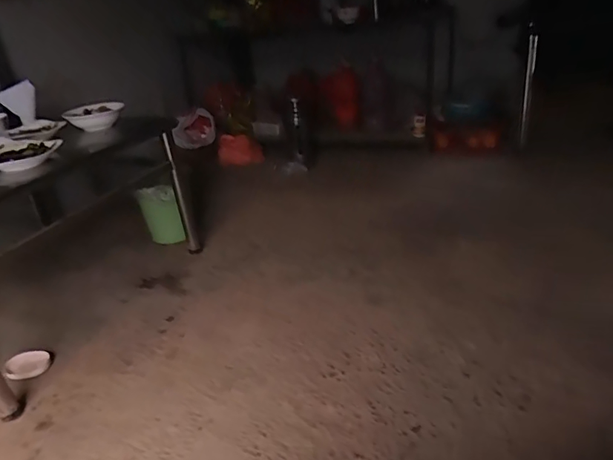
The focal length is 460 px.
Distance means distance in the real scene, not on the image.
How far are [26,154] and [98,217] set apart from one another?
1.750 ft

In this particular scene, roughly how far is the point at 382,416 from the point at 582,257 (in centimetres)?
127.8

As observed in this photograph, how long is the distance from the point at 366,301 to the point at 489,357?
38.7cm

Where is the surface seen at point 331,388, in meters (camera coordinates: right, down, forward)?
(0.062, 0.398, 1.156)

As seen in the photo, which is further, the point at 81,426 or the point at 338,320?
the point at 338,320

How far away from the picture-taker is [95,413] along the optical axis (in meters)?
1.149

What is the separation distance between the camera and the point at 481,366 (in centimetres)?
116.1

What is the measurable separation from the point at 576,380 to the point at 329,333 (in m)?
0.634

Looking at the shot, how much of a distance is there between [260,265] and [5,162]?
830mm

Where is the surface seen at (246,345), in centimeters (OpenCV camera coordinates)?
(-17.4, 33.3, 132.8)

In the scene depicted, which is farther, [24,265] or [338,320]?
[24,265]

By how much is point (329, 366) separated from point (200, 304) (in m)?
0.545

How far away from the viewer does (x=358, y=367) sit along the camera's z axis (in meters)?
1.209

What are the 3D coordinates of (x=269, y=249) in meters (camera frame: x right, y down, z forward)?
(-0.141, 0.074, 1.734)

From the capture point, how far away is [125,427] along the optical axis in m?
1.107

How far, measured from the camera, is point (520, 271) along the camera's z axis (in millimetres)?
1905

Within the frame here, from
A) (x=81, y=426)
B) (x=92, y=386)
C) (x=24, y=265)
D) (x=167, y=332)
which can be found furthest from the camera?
(x=24, y=265)

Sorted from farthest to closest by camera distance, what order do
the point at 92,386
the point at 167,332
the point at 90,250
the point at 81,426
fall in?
the point at 90,250, the point at 167,332, the point at 92,386, the point at 81,426

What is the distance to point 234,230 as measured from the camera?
2.007 metres

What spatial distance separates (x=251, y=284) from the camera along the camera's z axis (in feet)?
5.255

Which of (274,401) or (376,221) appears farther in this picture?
(376,221)

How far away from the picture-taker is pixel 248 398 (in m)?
1.140

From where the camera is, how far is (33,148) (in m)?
1.323
